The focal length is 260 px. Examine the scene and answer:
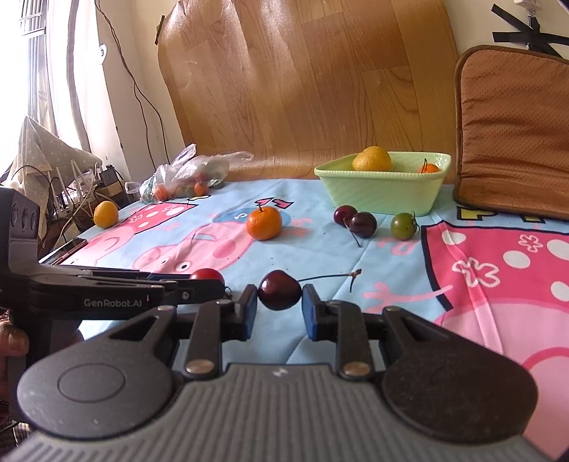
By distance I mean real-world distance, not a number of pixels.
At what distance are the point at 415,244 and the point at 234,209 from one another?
292mm

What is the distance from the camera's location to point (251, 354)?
0.519 feet

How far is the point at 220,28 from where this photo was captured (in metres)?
0.490

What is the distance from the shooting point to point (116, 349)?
0.178 ft

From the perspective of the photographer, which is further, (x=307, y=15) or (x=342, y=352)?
(x=307, y=15)

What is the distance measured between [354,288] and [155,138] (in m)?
0.879

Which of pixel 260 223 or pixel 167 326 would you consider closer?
pixel 167 326

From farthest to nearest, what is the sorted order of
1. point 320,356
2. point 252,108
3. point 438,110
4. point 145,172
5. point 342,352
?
point 145,172
point 252,108
point 438,110
point 320,356
point 342,352

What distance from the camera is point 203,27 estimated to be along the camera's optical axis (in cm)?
50.9

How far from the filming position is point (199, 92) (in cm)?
63.6

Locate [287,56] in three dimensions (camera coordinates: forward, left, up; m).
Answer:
(0.446, -0.017, 0.344)

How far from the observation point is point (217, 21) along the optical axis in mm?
481

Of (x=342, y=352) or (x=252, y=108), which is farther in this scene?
(x=252, y=108)

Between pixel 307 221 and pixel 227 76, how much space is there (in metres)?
0.461

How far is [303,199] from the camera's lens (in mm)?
410

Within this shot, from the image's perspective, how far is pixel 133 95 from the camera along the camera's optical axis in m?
0.726

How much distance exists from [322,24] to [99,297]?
0.510m

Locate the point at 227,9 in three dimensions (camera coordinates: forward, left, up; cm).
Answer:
(45.0, 12.2, 51.3)

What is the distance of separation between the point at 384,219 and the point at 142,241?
0.358 meters

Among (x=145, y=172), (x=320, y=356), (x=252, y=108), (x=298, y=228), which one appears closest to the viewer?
(x=320, y=356)

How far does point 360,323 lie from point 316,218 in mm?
257

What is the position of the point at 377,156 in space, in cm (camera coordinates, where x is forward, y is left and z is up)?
(36.7, -14.6, 10.9)

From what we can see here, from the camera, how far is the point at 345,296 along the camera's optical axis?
0.617ft
